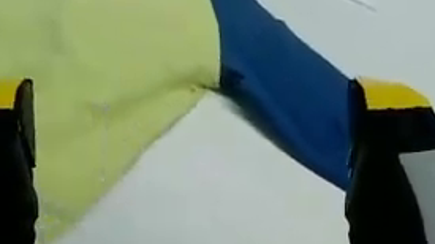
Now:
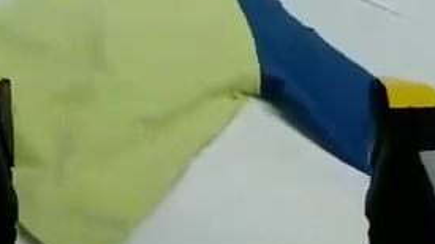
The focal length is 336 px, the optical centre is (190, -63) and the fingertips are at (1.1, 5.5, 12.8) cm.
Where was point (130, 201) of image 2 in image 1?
[77, 188]
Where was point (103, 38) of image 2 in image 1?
[62, 21]
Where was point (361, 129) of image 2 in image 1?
[326, 128]
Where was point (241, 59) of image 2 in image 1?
[203, 49]
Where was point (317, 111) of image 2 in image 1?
[276, 108]
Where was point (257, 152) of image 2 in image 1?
[213, 146]
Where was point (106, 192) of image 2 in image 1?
[53, 177]
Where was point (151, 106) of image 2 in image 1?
[105, 93]
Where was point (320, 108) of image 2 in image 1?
[281, 105]
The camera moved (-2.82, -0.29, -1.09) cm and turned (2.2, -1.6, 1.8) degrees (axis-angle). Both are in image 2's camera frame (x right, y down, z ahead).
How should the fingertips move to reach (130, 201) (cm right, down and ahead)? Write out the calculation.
Match in image 1: (77, 188)
Lens distortion: too large to triangulate
Depth by eye ≈ 19.0 cm
Right of the camera ≈ -4.5 cm
Down from the camera ≈ 19.7 cm
Offset = (right, down, depth) − fingertips = (-4.5, 19.7, 19.0) − (1.1, 5.5, 12.8) = (-5.6, 14.2, 6.2) cm
Is that point where the fingertips would close? no
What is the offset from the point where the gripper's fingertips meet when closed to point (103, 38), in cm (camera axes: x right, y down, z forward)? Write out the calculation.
Match in image 1: (62, 21)
Lens distortion: too large to triangulate
Depth by eye ≈ 35.7 cm
Right of the camera ≈ -9.8 cm
Down from the camera ≈ 11.4 cm
Offset = (right, down, depth) − fingertips = (-9.8, 11.4, 35.7) − (1.1, 5.5, 12.8) = (-10.9, 5.9, 22.9) cm
Is that point where the fingertips would close? no
